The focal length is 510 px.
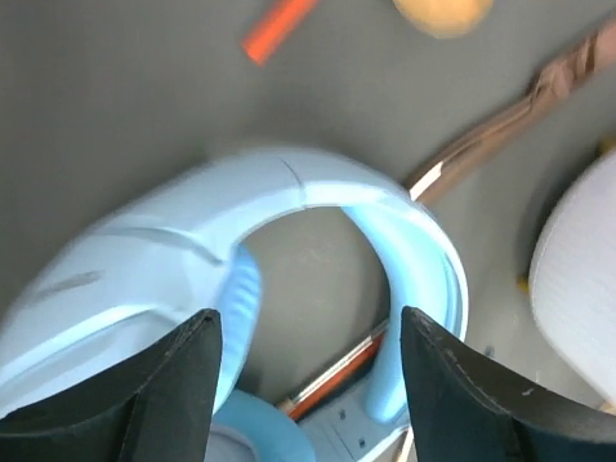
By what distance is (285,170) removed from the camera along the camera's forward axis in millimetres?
181

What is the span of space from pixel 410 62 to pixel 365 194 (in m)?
0.07

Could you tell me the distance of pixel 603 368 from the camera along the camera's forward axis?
0.23 meters

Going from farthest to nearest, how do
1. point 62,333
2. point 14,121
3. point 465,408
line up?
point 14,121
point 62,333
point 465,408

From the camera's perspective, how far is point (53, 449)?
5.3cm

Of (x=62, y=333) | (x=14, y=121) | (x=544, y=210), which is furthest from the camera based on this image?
(x=544, y=210)

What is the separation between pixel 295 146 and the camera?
226 mm

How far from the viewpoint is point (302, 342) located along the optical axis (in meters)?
0.28

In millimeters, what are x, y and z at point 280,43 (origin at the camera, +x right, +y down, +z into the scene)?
(-11, -75, 204)

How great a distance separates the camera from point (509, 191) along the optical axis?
10.69 inches

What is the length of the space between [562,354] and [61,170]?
266 millimetres

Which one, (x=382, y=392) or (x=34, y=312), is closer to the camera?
(x=34, y=312)

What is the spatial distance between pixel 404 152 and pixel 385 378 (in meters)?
0.12

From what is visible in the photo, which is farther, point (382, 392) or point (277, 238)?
point (382, 392)

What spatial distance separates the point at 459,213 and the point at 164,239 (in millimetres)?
166

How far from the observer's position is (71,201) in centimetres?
20.8

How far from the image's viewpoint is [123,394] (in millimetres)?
83

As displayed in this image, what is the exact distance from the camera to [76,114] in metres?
0.19

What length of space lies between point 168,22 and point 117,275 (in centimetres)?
9.7

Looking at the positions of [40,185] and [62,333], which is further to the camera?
[40,185]

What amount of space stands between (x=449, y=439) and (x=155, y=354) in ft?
0.20

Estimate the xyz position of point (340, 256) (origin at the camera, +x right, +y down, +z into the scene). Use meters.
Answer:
(0.017, 0.013, 0.260)

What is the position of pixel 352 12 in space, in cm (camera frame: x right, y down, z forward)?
(1.8, -8.8, 20.7)
